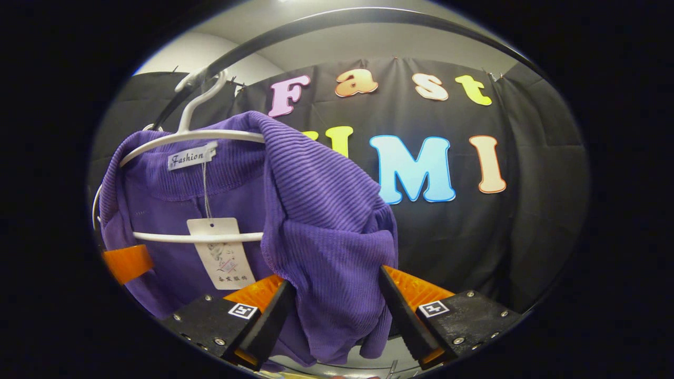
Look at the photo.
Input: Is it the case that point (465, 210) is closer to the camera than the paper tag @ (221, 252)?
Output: No
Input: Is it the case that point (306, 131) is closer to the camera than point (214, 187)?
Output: No
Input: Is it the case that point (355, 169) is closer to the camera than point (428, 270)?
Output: Yes
